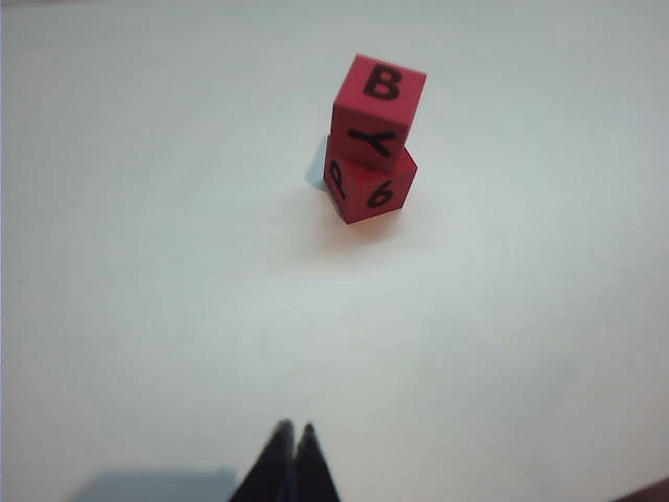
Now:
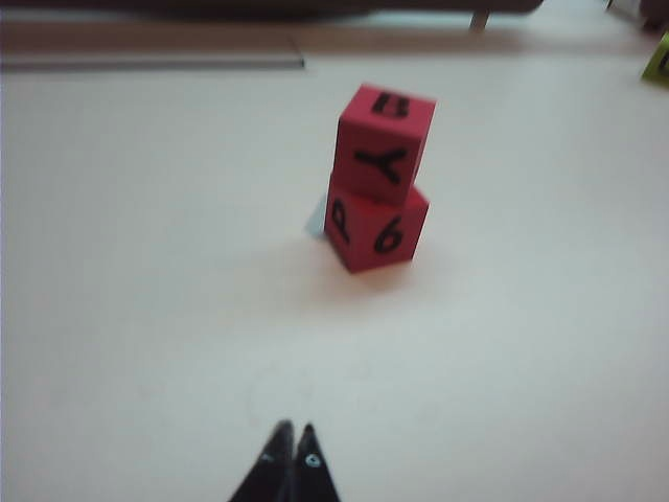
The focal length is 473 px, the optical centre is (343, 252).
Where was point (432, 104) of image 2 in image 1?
[422, 75]
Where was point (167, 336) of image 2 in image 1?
[198, 289]
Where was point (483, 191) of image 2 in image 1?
[475, 126]
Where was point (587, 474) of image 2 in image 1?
[521, 394]
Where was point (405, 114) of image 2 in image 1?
[395, 93]
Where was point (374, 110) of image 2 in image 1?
[367, 89]
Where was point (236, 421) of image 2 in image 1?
[258, 359]
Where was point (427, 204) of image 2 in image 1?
[415, 167]
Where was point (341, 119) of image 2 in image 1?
[335, 103]
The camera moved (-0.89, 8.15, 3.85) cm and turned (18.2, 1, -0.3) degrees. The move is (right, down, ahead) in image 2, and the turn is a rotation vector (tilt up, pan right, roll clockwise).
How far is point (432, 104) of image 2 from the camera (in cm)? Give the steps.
Same point in image 1: (422, 75)
Lens distortion: small
Corrected for the turn = (422, 75) rotated by (-18.2, -1, 0.3) degrees = (409, 233)
Shift in y = 233 − 104 = 129 px
Pixels from centre = 233 − 252 = -19 px
Depth = (focal length × move down − pixels from centre × move ahead) / shift = (473 × 8.15 − (-19) × 3.85) / 129 = (3854.95 − (-73.15)) / 129 = 3928.1 / 129 = 30.5 cm
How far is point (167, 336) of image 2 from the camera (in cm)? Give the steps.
Same point in image 1: (198, 289)
Lens distortion: small
Corrected for the turn = (198, 289) rotated by (-18.2, -1, 0.3) degrees = (176, 449)
Shift in y = 449 − 336 = 113 px
Pixels from centre = 449 − 252 = 197 px
Depth = (focal length × move down − pixels from centre × move ahead) / shift = (473 × 8.15 − 197 × 3.85) / 113 = (3854.95 − 758.45) / 113 = 3096.5 / 113 = 27.4 cm
